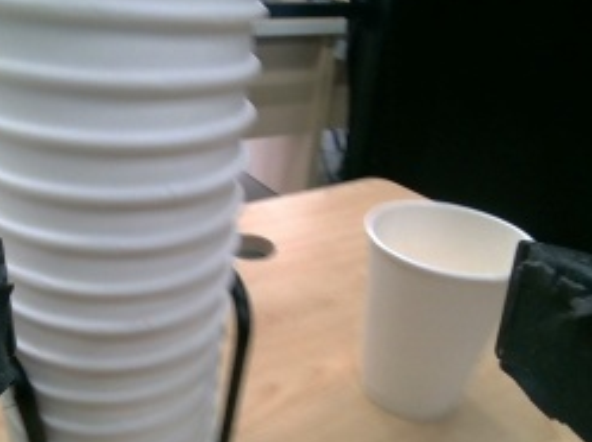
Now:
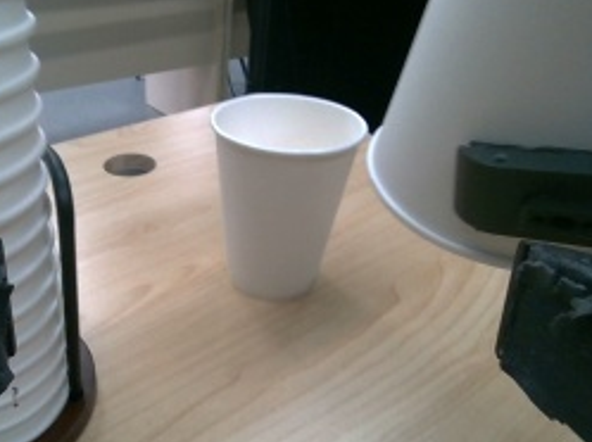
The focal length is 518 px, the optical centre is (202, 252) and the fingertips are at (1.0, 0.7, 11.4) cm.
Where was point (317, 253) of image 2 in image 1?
[462, 374]
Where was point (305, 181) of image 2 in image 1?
[458, 302]
